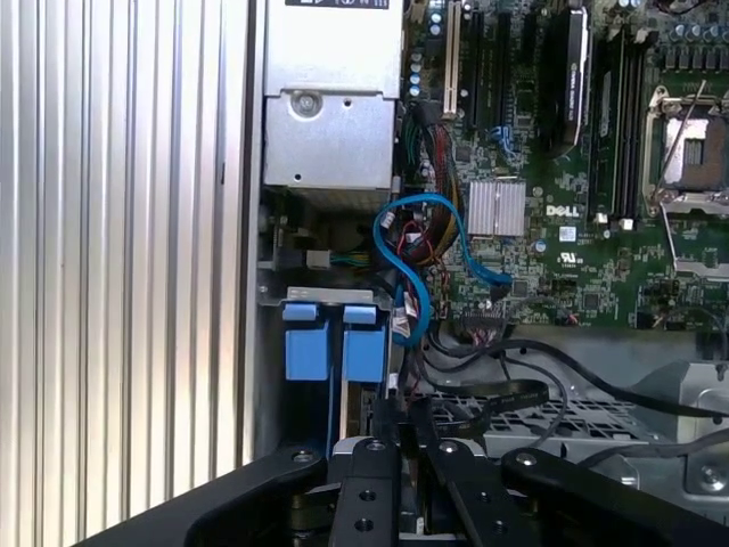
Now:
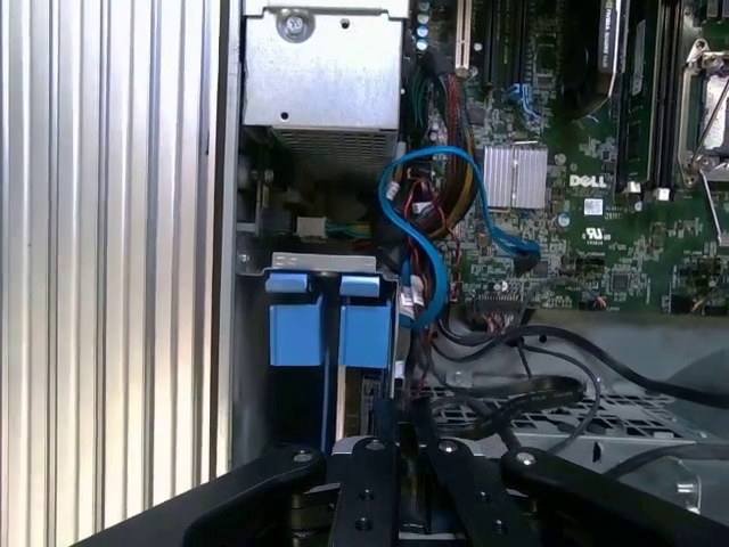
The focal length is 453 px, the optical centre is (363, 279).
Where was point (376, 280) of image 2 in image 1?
[373, 310]
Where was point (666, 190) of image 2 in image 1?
[630, 221]
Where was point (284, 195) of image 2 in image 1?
[295, 234]
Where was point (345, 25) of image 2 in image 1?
[347, 103]
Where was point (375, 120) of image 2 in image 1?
[372, 180]
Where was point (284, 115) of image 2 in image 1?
[297, 176]
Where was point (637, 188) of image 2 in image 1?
[604, 219]
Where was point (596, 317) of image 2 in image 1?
[570, 332]
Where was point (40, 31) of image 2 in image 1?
[74, 75]
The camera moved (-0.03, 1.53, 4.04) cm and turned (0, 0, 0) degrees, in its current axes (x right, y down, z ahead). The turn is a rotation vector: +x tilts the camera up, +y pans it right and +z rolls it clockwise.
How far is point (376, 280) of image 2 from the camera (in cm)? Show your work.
In image 1: (373, 310)
Lens distortion: small
With the camera's turn undone = (373, 310) rotated by (0, 0, 0) degrees = (373, 310)
Parallax in y = 310 - 280 = 30 px
Pixels from centre = 310 - 279 = 31 px
Depth = (focal length × move down - pixels from centre × move ahead) / parallax = (453 × 1.53 - 31 × 4.04) / 30 = (693.09 - 125.24) / 30 = 567.85 / 30 = 18.9 cm
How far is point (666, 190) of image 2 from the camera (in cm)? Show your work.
In image 1: (630, 221)
Lens distortion: small
With the camera's turn undone = (630, 221) rotated by (0, 0, 0) degrees = (630, 221)
Parallax in x = 630 - 666 = -36 px
Pixels from centre = 630 - 363 = 267 px
Depth = (focal length × move right - pixels from centre × move ahead) / parallax = (453 × (-0.03) - 267 × 4.04) / (-36) = (-13.59 - 1078.68) / (-36) = -1092.27 / (-36) = 30.3 cm
